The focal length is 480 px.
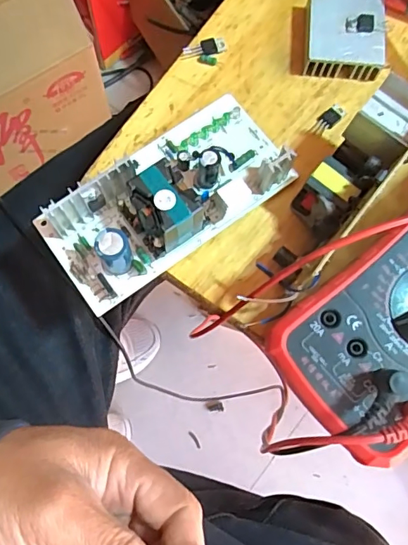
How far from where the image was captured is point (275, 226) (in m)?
0.294

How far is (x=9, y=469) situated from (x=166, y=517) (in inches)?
2.84

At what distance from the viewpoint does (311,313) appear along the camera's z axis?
0.793 ft

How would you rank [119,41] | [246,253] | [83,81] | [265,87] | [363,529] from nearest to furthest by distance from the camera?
[246,253] → [265,87] → [363,529] → [83,81] → [119,41]

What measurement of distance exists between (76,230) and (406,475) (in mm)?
719

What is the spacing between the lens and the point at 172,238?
27.7 cm

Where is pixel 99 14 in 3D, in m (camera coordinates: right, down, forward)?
(-0.187, -0.454, 0.850)

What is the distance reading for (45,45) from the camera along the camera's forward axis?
0.608 m

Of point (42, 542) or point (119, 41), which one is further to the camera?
point (119, 41)

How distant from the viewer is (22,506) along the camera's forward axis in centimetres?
17.7

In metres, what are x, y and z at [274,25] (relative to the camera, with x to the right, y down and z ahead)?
(0.047, -0.166, 0.332)

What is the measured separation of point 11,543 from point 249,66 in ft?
0.981

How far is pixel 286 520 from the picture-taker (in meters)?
0.427

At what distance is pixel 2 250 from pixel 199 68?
0.642 feet

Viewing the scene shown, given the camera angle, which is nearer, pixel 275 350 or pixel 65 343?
pixel 275 350

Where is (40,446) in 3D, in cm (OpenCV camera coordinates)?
(-7.1, 7.5, 20.0)

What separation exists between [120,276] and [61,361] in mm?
122

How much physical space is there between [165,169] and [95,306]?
8.7 cm

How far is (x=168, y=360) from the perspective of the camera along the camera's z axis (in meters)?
0.818

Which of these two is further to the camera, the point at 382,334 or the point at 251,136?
the point at 251,136

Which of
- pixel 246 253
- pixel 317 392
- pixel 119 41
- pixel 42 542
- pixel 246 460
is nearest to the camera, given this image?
pixel 42 542

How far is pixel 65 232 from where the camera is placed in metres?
0.281

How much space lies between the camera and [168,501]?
0.694 ft
